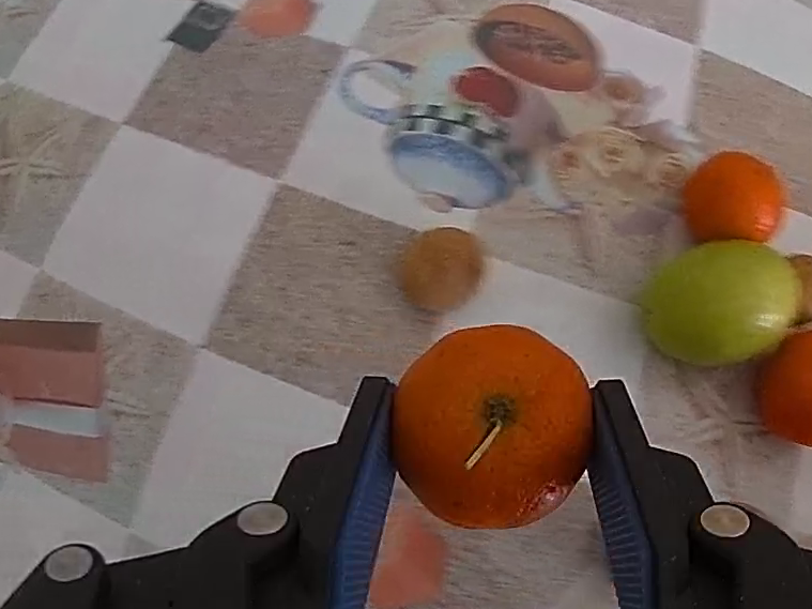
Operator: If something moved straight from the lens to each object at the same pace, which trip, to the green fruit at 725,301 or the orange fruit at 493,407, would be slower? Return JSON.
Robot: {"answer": "the green fruit"}
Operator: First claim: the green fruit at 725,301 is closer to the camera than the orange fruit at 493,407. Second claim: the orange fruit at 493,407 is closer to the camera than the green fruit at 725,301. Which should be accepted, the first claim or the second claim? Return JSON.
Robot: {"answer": "the second claim"}
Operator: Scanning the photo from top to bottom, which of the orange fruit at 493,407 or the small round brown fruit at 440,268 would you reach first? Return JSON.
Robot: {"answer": "the small round brown fruit"}
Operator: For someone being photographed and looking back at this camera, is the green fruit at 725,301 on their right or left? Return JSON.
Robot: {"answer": "left"}
